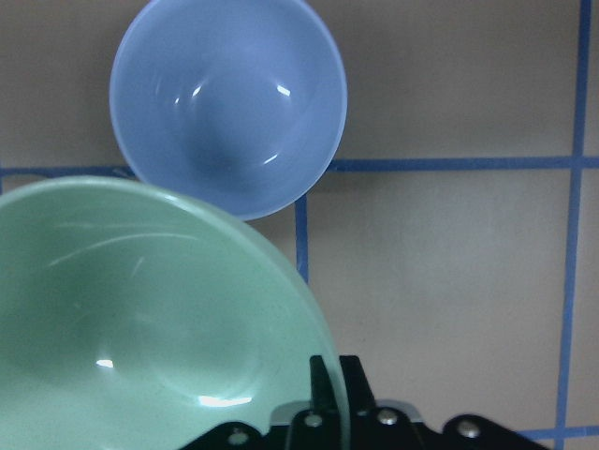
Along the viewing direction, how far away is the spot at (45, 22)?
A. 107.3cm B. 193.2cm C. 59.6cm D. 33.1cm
D. 33.1cm

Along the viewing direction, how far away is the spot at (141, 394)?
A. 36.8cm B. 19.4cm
B. 19.4cm

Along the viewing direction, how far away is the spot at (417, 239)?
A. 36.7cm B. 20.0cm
A. 36.7cm

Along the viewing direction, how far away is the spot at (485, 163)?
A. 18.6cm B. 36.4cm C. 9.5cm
B. 36.4cm

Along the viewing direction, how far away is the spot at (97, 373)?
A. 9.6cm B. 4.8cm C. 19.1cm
C. 19.1cm

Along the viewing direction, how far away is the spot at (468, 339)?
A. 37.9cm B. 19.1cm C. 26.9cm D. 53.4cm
A. 37.9cm

